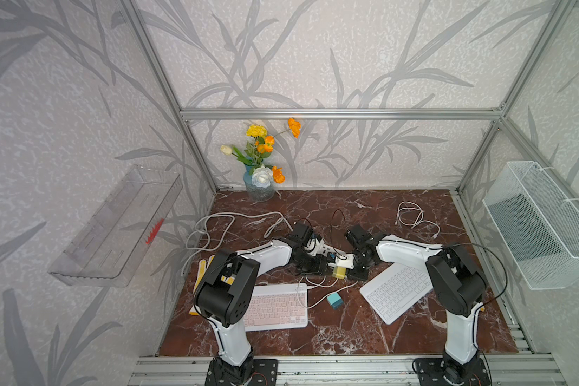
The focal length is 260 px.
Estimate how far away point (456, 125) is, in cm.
103.1
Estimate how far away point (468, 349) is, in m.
0.614
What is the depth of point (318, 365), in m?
0.773
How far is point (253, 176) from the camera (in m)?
0.891
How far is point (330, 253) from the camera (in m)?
0.847
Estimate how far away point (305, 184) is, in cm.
126.1
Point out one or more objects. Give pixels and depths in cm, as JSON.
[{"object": "white white-keyboard charging cable", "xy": [408, 214], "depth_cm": 114.2}, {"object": "grey power strip cable", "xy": [258, 211], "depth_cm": 114.9}, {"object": "glass vase with flowers", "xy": [260, 178], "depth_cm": 89.9}, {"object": "aluminium front rail", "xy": [146, 374], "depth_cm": 76.1}]
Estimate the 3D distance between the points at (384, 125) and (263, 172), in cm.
51.5
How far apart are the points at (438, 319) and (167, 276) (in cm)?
94.8
